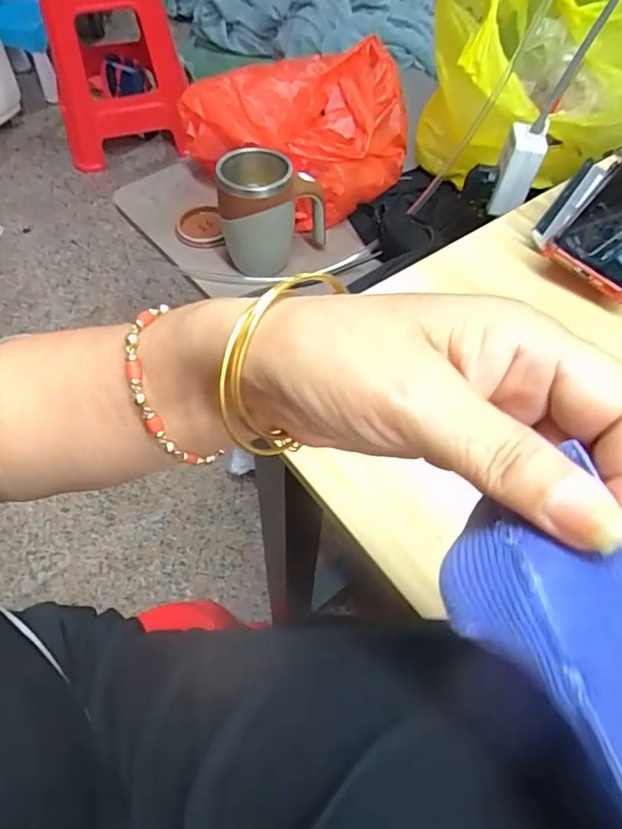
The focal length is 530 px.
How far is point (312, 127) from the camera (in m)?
0.686
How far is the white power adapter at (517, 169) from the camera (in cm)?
61.0
